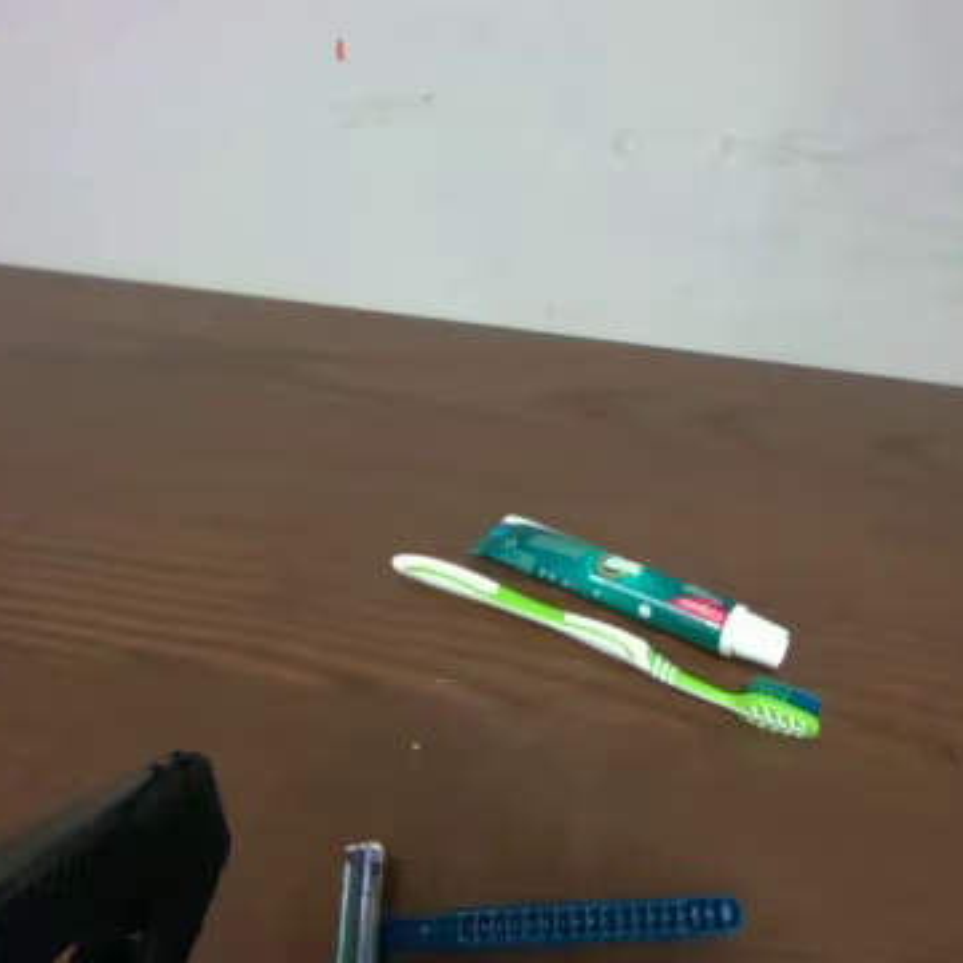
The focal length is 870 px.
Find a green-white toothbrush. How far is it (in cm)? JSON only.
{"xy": [777, 707], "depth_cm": 32.5}
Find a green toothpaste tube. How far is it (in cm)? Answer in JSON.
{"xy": [694, 613], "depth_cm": 34.9}
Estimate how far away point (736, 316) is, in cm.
60.4
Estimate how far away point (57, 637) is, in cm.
32.2
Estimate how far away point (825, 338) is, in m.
0.607
